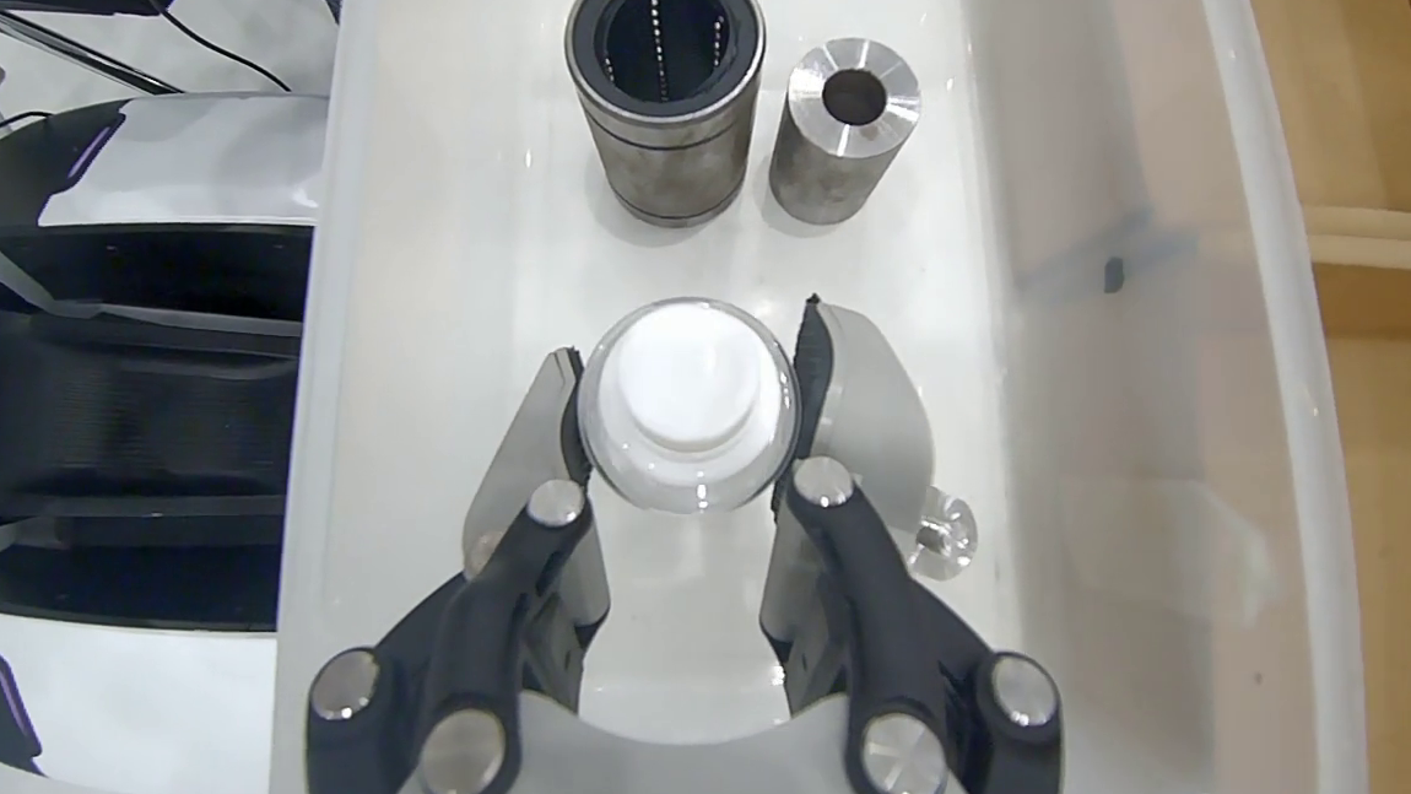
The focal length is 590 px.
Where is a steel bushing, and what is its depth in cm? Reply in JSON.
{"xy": [852, 138], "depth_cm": 16.4}
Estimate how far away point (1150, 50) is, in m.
0.137
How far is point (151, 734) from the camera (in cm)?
40.3
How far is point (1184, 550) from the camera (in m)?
0.128
